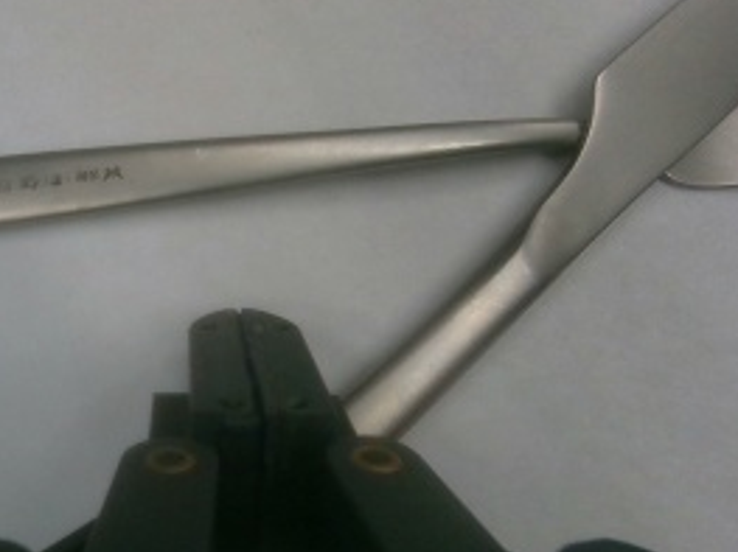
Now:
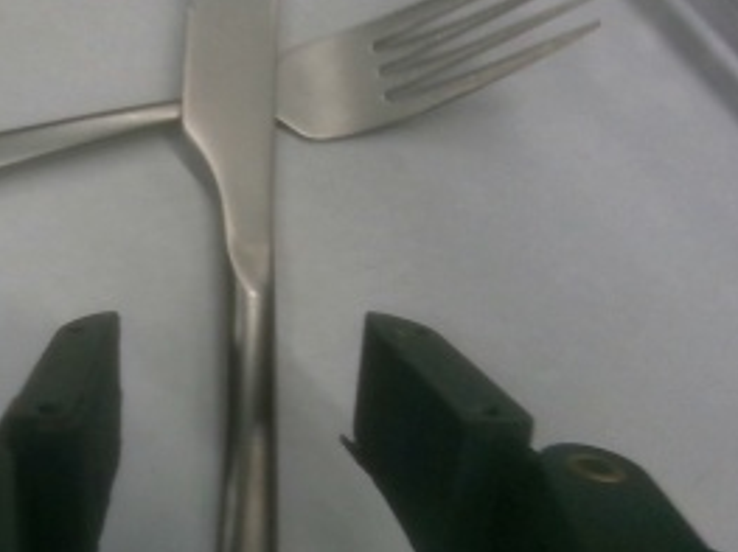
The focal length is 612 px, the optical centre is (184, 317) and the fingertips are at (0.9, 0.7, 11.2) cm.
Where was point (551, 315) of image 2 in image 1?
out of view
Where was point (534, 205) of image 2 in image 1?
out of view
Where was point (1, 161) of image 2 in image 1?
[307, 165]
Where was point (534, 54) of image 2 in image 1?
out of view
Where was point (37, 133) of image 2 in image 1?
[360, 138]
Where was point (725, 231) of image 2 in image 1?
out of view
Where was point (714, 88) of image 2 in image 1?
out of view
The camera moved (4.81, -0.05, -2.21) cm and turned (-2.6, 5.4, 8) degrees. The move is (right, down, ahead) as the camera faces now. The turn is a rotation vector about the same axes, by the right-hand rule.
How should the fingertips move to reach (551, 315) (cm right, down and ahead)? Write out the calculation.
In image 1: out of view, so can't triangulate
Estimated depth ≈ 13.8 cm
Right of the camera = (x − centre x) × depth ÷ focal length = (551 − 184) × 13.8 ÷ 612 = 8.3 cm
Down from the camera = (y − centre y) × depth ÷ focal length = (315 − 317) × 13.8 ÷ 612 = 0.0 cm
From the fingertips = (right, down, depth) − fingertips = (8.3, 0.0, 13.8) − (0.9, 0.7, 11.2) = (7.4, -0.7, 2.6) cm
Between the fingers? no
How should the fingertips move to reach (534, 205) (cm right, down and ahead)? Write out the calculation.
In image 1: out of view, so can't triangulate
Estimated depth ≈ 13.9 cm
Right of the camera = (x − centre x) × depth ÷ focal length = (534 − 184) × 13.9 ÷ 612 = 7.9 cm
Down from the camera = (y − centre y) × depth ÷ focal length = (205 − 317) × 13.9 ÷ 612 = -2.5 cm
From the fingertips = (right, down, depth) − fingertips = (7.9, -2.5, 13.9) − (0.9, 0.7, 11.2) = (7.0, -3.2, 2.7) cm
Between the fingers? no
